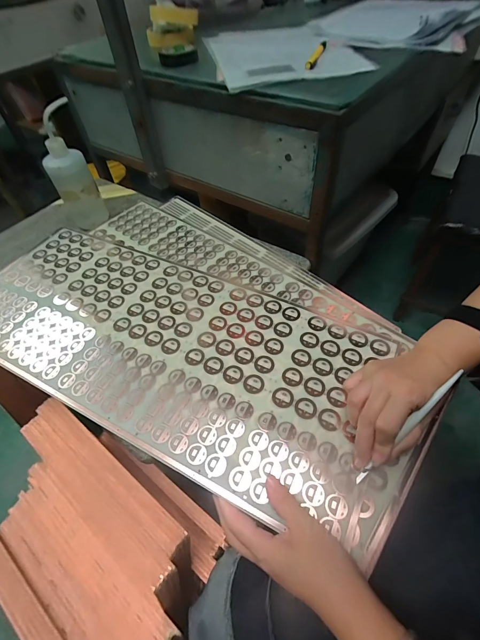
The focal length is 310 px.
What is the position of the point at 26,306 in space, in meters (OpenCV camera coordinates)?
(-0.322, -0.021, 0.474)

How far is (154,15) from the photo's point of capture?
0.57 metres

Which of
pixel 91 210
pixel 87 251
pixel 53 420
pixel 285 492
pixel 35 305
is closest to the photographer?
pixel 285 492

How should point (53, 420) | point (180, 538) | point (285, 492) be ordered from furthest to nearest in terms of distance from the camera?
point (53, 420), point (180, 538), point (285, 492)

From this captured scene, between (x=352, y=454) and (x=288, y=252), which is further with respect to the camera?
(x=288, y=252)

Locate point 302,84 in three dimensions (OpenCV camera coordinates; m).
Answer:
(0.083, -0.312, 0.416)

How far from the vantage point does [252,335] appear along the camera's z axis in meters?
0.42

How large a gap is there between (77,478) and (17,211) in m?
1.31

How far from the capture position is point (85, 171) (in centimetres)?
60.0

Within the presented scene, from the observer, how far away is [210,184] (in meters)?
0.59

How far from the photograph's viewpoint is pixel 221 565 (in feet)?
1.11

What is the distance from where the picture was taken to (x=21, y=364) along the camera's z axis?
41.2 cm

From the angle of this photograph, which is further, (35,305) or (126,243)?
(126,243)

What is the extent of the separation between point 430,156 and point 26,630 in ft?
4.76

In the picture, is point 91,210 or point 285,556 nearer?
point 285,556

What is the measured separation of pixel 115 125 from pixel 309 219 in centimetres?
46.7

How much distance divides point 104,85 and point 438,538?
2.755ft

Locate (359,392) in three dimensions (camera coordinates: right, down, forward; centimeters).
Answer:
(12.5, 7.6, 32.8)

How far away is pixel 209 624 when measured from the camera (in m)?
0.32

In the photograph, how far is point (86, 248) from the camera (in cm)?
55.0

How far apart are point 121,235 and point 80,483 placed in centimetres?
40.0

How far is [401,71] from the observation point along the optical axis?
471mm

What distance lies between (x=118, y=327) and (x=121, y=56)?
1.400 feet
